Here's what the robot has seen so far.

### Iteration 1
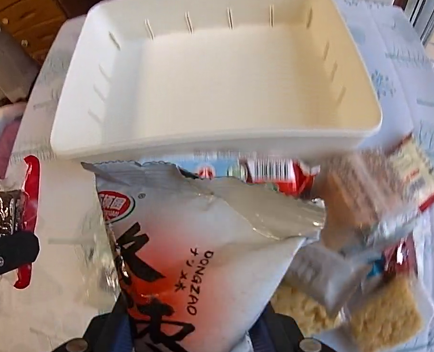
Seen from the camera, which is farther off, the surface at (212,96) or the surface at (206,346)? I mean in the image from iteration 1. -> It would be the surface at (212,96).

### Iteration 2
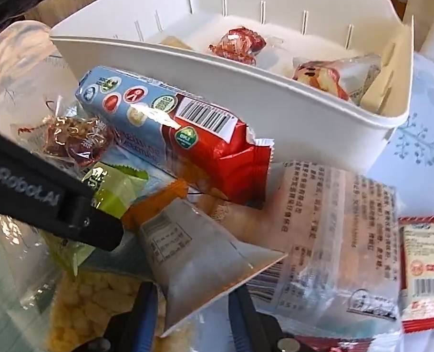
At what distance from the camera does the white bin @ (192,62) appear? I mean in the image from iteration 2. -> The camera is 6.6 inches from the white bin @ (192,62).

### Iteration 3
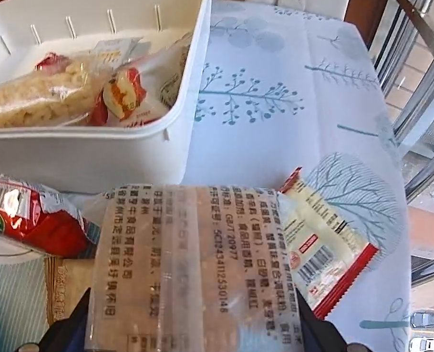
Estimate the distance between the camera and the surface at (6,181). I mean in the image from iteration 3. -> Depth: 5.7 inches.
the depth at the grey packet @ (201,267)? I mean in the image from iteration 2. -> 4.3 inches.
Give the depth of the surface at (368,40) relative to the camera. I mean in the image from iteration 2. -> It's 11.6 inches away.
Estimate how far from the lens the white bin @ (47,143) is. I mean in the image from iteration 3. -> Estimated at 5.4 inches.
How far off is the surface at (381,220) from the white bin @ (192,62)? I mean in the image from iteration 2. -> Somewhere around 5.5 inches.
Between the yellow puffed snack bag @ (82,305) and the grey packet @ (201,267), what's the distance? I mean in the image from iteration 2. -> About 3.2 inches apart.
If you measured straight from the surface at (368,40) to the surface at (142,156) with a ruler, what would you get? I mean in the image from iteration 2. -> Somewhere around 11.7 inches.
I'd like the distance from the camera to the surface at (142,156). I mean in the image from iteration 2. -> The depth is 8.5 inches.
